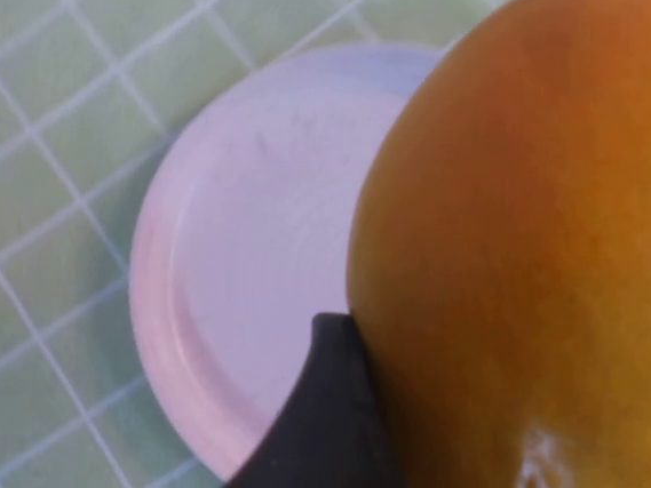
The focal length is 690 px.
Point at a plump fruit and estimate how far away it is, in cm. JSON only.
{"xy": [502, 248], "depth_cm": 7.9}
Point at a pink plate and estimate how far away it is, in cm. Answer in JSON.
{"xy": [238, 255], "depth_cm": 28.3}
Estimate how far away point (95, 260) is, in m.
0.297
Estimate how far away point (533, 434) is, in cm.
7.6
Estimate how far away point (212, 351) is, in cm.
27.9
